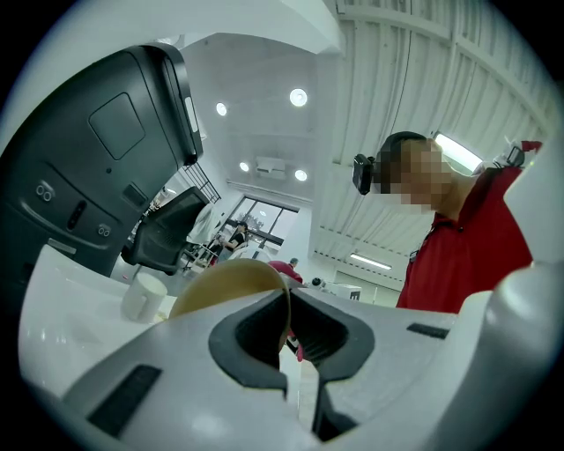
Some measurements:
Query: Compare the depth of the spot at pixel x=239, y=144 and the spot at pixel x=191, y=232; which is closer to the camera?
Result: the spot at pixel x=191, y=232
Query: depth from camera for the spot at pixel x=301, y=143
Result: 11.5 ft
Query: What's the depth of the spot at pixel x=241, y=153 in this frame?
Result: 16.1 ft
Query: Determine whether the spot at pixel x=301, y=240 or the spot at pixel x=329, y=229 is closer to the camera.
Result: the spot at pixel x=329, y=229
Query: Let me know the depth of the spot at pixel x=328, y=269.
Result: 13.7 ft
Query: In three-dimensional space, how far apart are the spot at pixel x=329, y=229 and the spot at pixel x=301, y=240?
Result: 5.5 ft
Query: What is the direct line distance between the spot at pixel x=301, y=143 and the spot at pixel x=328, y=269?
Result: 13.3 ft
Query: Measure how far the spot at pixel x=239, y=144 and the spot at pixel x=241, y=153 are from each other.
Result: 1.3 ft
